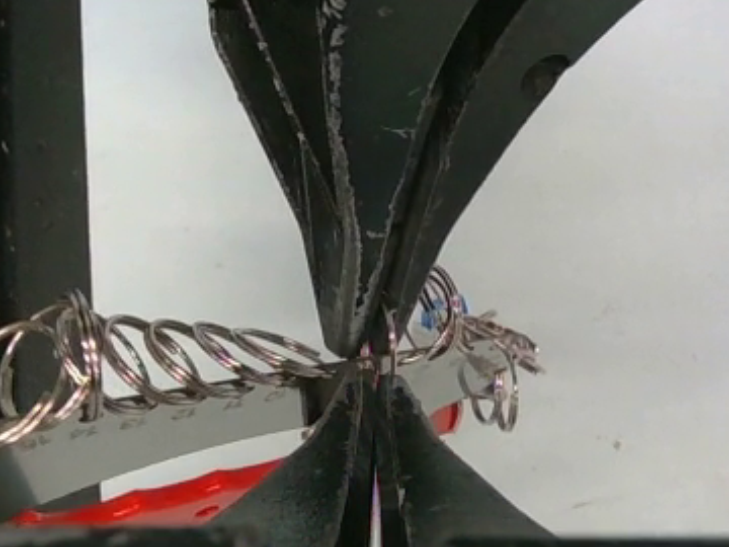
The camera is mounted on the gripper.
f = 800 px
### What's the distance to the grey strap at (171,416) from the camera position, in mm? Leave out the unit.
179

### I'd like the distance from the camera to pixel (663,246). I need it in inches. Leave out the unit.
17.1

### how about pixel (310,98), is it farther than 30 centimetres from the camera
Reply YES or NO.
NO.

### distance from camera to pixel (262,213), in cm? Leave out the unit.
39.2

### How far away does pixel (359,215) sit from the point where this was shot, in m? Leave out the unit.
0.147

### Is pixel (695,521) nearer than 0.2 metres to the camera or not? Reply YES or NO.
NO.

